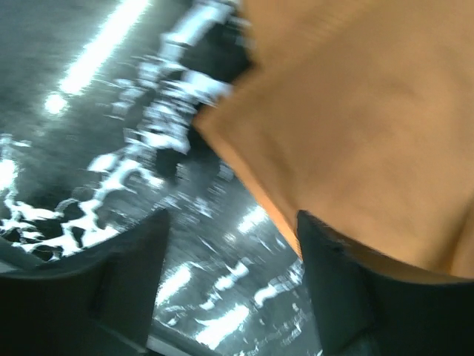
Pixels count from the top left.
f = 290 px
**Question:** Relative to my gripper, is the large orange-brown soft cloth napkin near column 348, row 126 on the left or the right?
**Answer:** Right

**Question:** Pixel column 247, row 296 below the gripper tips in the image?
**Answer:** Yes

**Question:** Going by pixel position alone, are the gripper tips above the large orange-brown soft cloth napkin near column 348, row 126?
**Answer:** No

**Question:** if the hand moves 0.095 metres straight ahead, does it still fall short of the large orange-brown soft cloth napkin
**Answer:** No

